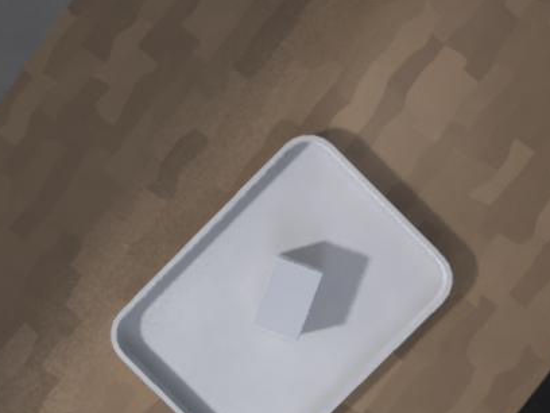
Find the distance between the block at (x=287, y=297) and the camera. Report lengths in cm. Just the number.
40.2
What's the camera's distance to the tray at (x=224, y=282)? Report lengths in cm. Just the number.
43.0
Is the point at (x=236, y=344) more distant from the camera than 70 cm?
no
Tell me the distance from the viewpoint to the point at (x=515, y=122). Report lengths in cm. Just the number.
41.7
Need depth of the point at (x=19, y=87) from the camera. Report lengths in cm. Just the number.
45.0
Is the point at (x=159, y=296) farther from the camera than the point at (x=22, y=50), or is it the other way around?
point at (x=22, y=50)
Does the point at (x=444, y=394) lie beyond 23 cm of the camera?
yes
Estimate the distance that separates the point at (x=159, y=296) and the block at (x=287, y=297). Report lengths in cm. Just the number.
11.9
